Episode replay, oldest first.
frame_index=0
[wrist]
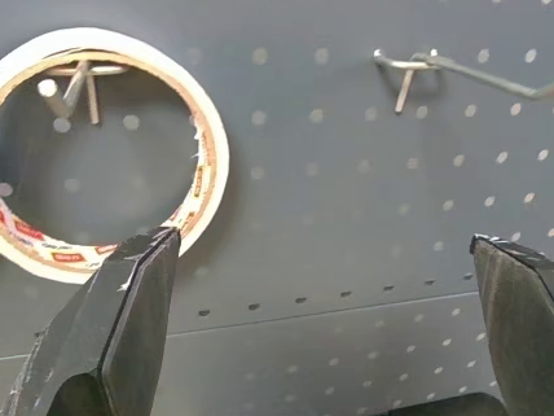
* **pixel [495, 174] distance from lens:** 0.260 metres
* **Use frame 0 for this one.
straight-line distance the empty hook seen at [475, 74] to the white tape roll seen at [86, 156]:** 0.166 metres
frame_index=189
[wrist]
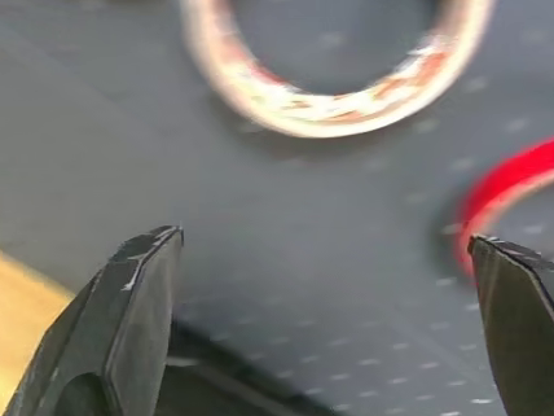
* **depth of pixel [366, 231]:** 0.237 metres
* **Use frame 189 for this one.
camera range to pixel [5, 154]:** 0.234 metres
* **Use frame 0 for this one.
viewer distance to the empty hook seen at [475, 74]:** 0.223 metres
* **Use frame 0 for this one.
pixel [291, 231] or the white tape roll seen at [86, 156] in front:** the white tape roll seen at [86, 156]
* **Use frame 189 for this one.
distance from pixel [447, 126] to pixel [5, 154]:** 0.192 metres
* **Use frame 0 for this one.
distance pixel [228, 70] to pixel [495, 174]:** 0.147 metres
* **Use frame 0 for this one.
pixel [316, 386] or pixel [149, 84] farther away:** pixel [316, 386]
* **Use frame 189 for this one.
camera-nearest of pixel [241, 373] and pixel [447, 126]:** pixel [447, 126]
